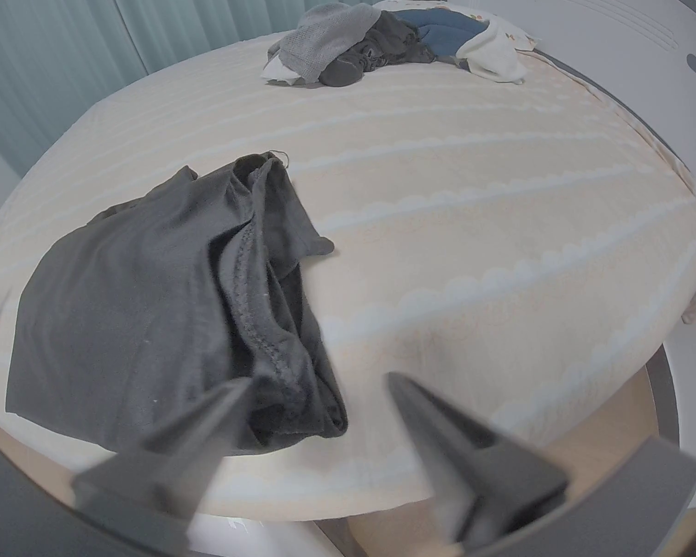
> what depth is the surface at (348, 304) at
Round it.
It's about 14 cm away.
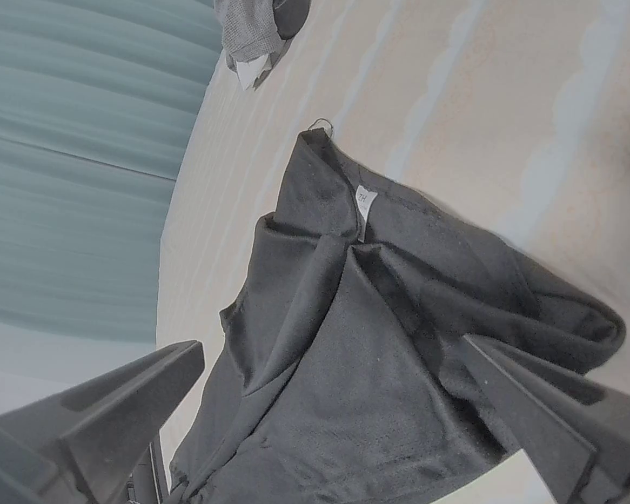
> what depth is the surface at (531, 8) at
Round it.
It's about 8 cm away.
